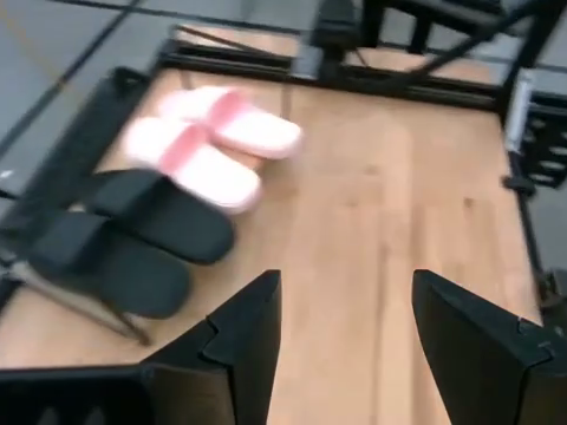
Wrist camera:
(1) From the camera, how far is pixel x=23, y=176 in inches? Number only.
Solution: 69.0
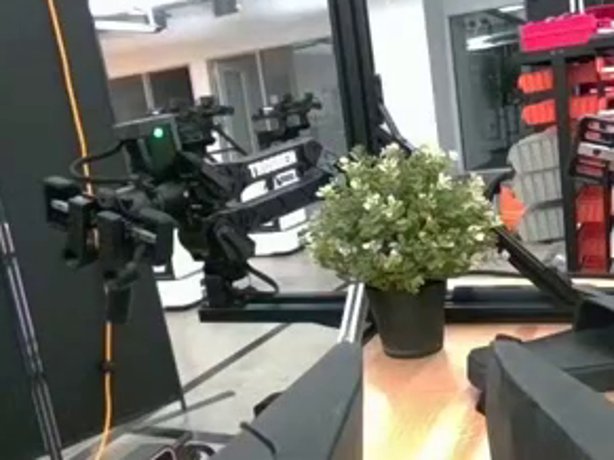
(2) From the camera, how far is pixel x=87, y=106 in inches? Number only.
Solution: 98.2
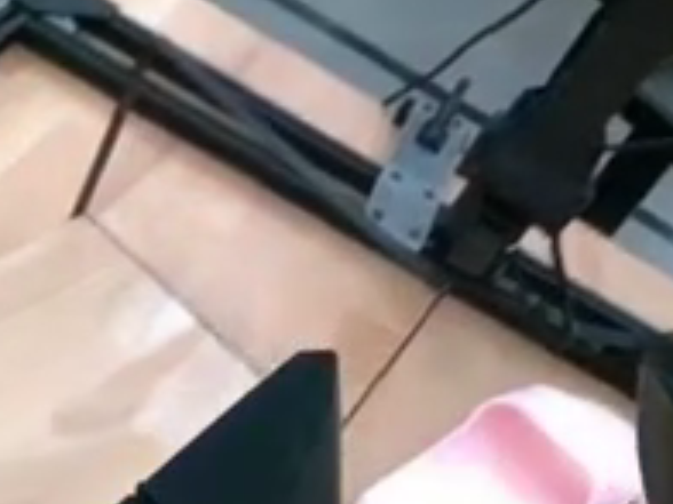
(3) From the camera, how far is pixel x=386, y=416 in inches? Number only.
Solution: 28.6
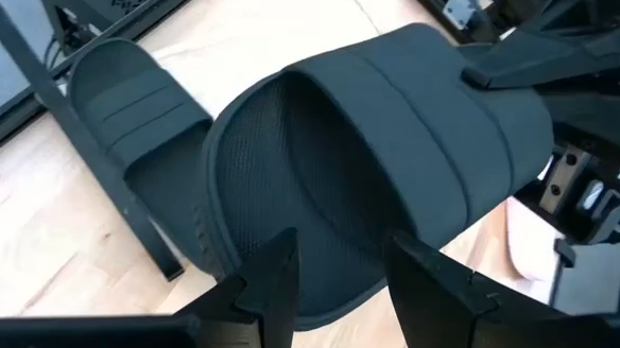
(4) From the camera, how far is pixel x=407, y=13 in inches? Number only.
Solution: 24.2
